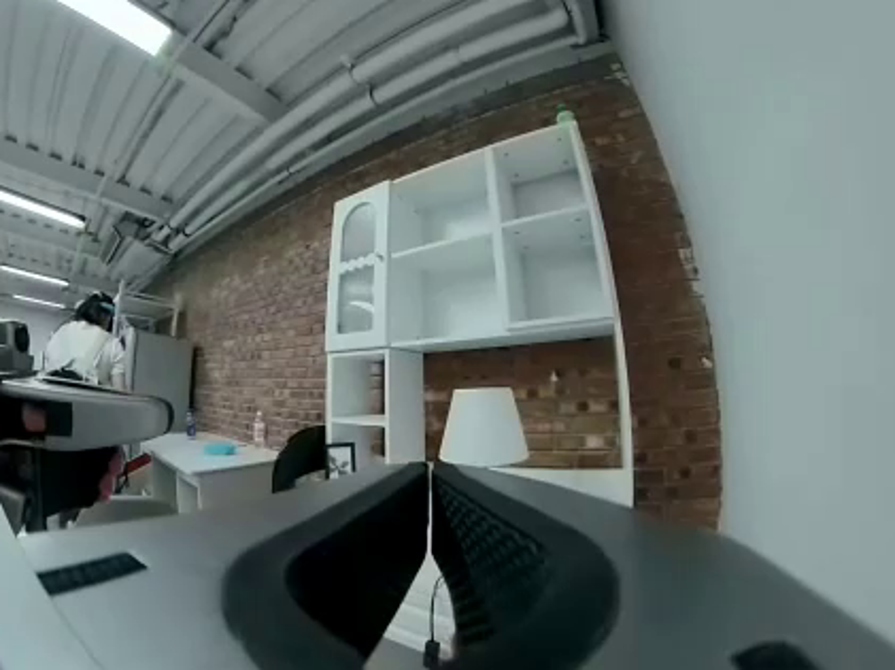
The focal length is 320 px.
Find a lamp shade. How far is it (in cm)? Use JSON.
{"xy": [483, 432], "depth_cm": 68.3}
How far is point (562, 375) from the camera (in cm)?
104.5
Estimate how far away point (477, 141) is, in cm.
140.3
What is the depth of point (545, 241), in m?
0.994
